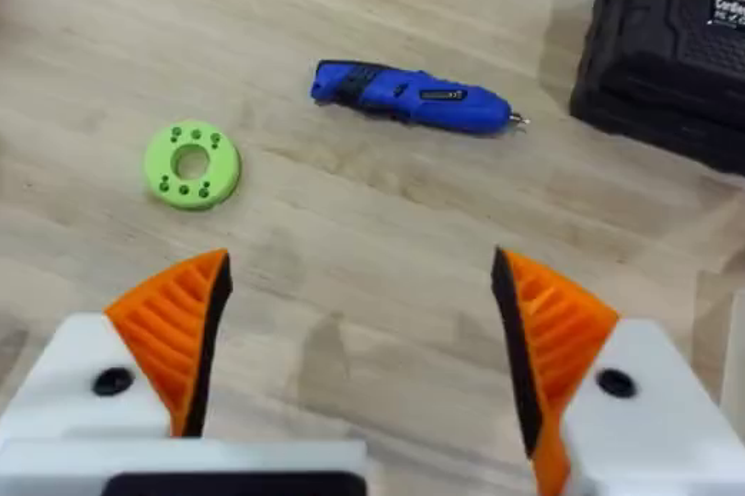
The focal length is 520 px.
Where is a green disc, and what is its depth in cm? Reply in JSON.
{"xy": [189, 195], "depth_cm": 50.5}
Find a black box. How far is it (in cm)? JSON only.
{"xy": [694, 82], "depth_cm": 47.1}
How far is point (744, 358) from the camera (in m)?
0.519
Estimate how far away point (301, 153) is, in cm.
54.5
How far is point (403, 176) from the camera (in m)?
0.549
